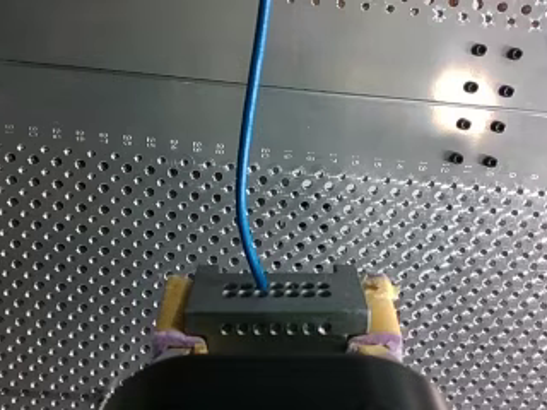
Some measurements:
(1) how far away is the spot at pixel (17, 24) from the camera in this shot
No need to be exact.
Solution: 42 centimetres
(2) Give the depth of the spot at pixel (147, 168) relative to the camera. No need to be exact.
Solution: 46 centimetres
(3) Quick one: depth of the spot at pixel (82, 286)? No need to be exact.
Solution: 49 centimetres
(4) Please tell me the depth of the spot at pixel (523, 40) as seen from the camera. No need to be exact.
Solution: 44 centimetres
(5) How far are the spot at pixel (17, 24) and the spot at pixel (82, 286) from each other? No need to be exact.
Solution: 24 centimetres
